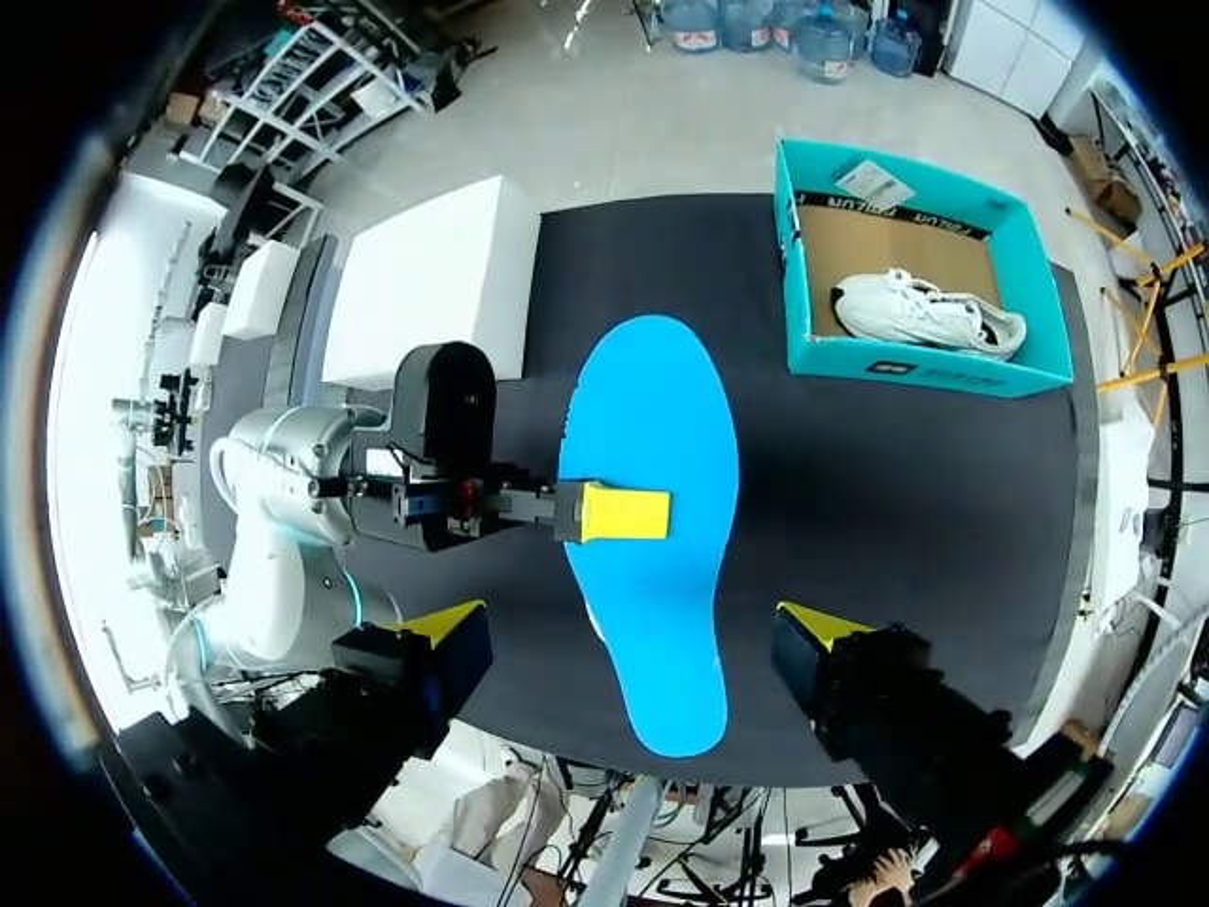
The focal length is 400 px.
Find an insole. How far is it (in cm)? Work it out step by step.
Position in the image: (652, 548)
Edges: (554, 531), (728, 539)
Apparent span = √((728 − 554)² + (539 − 531)²) = 174 px
Real span ≈ 8.0 cm
Distance = focal length × real span / apparent span = 400 × 8.0 / 174 = 18.4 cm
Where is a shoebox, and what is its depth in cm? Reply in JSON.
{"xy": [813, 227], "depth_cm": 47.5}
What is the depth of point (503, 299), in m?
0.51
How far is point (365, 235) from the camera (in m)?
0.54
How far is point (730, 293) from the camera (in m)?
0.52
